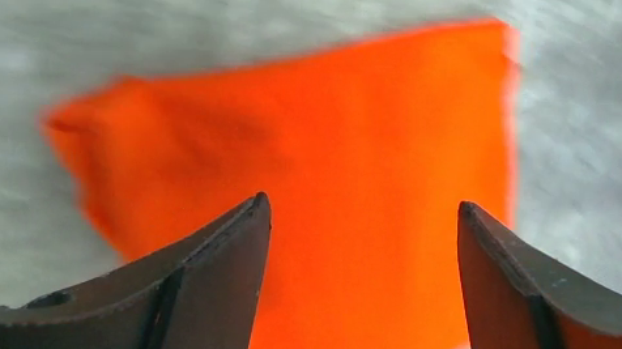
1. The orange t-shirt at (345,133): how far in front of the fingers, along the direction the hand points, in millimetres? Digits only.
89
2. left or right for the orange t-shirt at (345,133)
left
